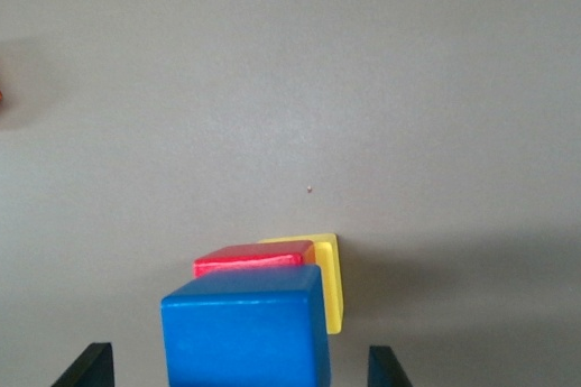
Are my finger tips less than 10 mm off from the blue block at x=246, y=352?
No
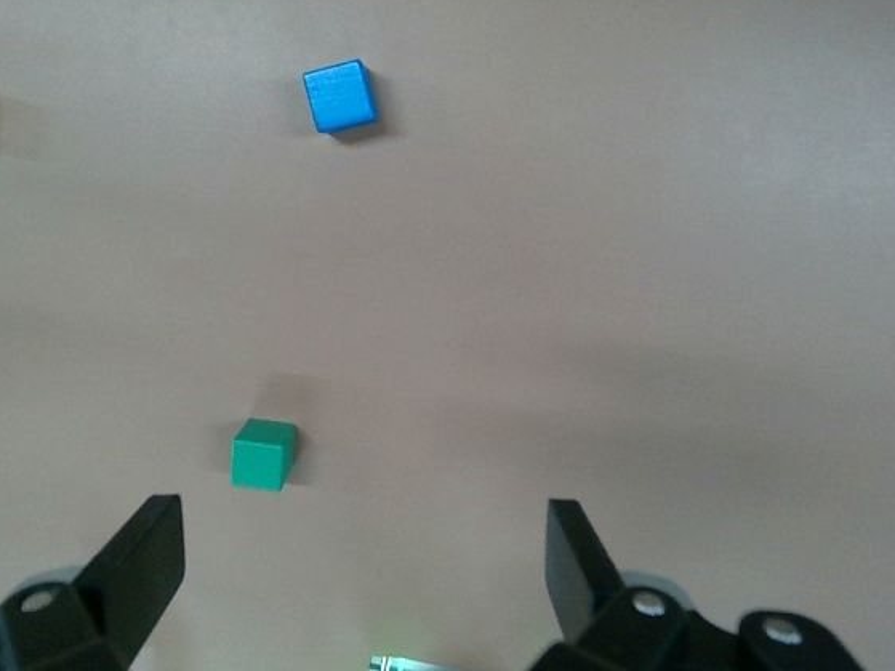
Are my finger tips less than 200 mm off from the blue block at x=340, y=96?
No
